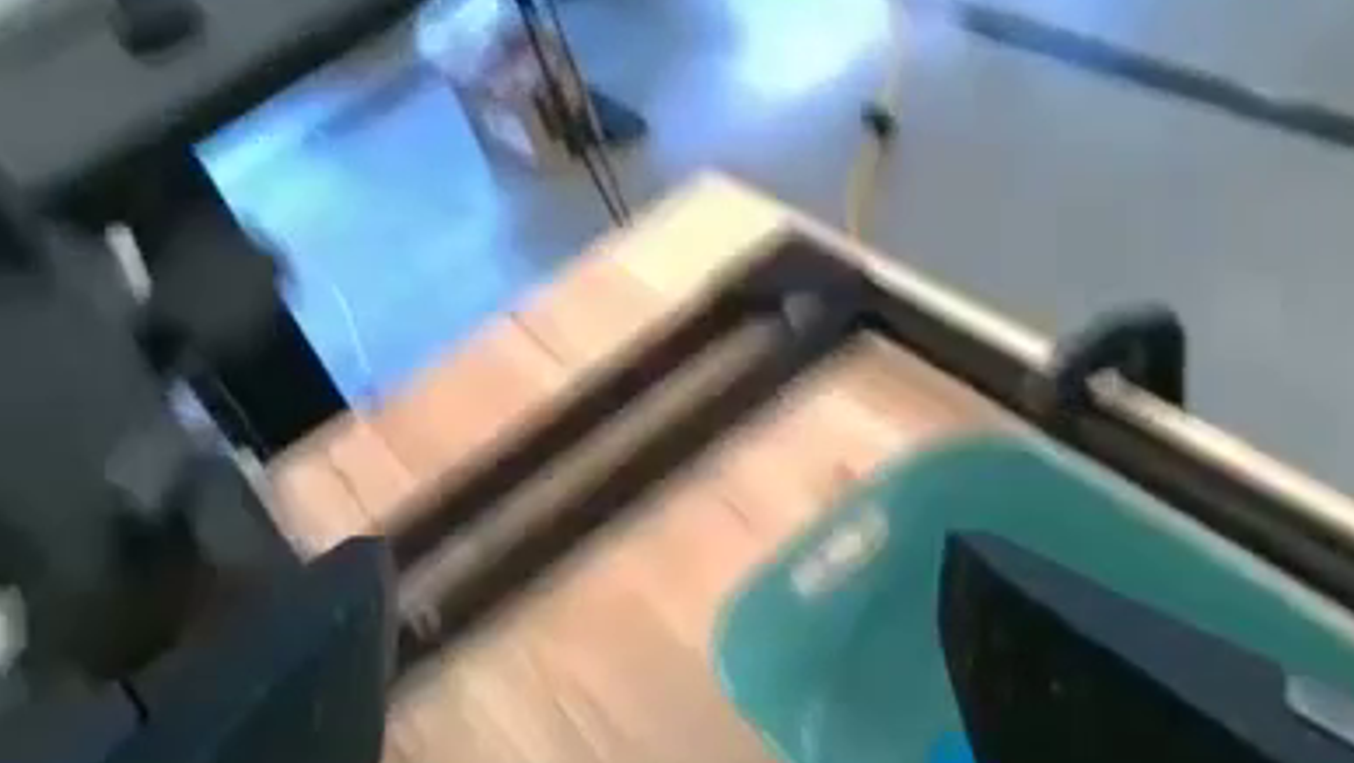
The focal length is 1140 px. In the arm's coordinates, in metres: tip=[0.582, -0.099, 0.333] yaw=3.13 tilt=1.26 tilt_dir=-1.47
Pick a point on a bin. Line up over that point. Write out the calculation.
Bin: at (904, 642)
Spot straight below the gripper: below the image
Error right in the image ~ 0.021 m
Error up in the image ~ 0.213 m
Image right, in the arm's axes = (cos(yaw), sin(yaw)) = (cos(3.13), sin(3.13)) = (-1.000, 0.012)
Image up, in the arm's axes = (-sin(yaw), cos(yaw)) = (-0.012, -1.000)
Move = error right * image right + error up * image up = 0.021 * (-1.000, 0.012) + 0.213 * (-0.012, -1.000) = (-0.024, -0.213) m
Target = tip + move = (0.582, -0.099) + (-0.024, -0.213) = (0.558, -0.312) m
Distance to move = sqrt((-0.024)**2 + (-0.213)**2) = 0.214 m
Lined up to begin with (within 0.02 m)? 0.214 >= 0.02, so no
